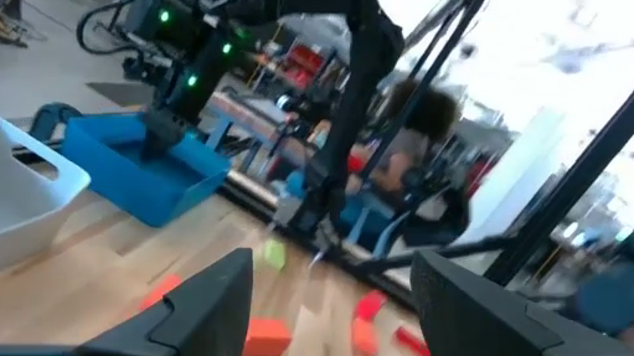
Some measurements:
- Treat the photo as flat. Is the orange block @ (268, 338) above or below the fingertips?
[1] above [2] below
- 2
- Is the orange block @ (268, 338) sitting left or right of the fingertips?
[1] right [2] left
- 2
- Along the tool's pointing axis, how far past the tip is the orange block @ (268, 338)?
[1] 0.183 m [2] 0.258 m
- 2
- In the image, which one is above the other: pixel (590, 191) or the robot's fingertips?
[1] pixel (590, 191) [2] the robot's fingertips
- 1
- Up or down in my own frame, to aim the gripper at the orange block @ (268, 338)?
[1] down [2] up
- 1
